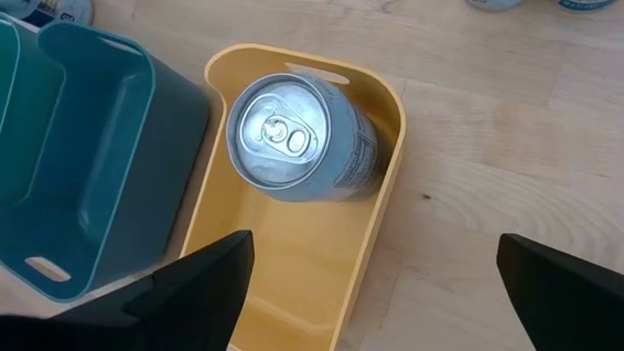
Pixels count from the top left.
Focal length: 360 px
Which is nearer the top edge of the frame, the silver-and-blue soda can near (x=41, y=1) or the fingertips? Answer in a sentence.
The silver-and-blue soda can near (x=41, y=1) is closer to the top edge than the fingertips.
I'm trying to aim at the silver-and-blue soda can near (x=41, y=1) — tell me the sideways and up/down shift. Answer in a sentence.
To aim the arm at the silver-and-blue soda can near (x=41, y=1), jog it 11.9 in to the left and 3.8 in up.
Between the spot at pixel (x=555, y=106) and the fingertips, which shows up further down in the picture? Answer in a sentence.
The fingertips are further down in the picture.
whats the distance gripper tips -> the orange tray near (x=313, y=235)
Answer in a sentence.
Right now, the orange tray near (x=313, y=235) is 7.2 in from the gripper tips.
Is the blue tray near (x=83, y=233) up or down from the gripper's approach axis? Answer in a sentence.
To aim directly at the blue tray near (x=83, y=233), the end effector must shift, in its own frame, down.
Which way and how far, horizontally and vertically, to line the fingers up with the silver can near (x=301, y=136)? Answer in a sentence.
The end effector points straight at the silver can near (x=301, y=136) after shifting 1.2 in to the left and 0.7 in up.
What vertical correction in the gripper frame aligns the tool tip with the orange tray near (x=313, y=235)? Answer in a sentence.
The up/down move of the end effector in its own frame that lines it up with the orange tray near (x=313, y=235) is 3.4 in down.
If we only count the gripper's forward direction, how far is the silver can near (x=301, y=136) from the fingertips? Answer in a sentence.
The approach-axis offset between the TCP and the silver can near (x=301, y=136) is 2.5 in.
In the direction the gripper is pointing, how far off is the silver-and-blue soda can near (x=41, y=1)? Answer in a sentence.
The approach depth from the fingertips to the silver-and-blue soda can near (x=41, y=1) is about 11.2 in.
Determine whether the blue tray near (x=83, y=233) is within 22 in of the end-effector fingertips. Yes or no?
yes
